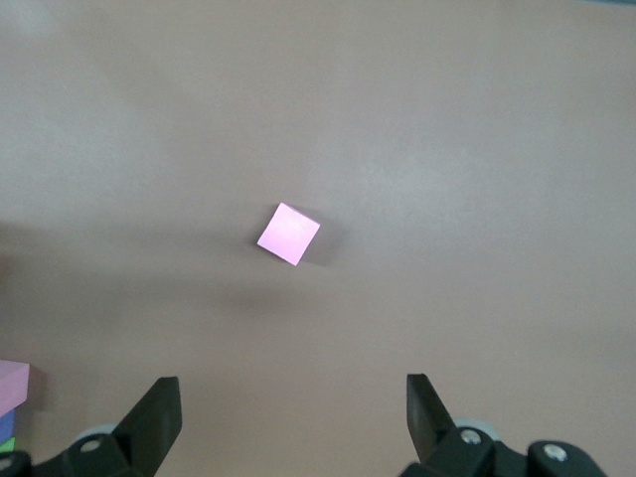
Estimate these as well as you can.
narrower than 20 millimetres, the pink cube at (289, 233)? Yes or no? no
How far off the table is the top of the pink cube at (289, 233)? 59 millimetres
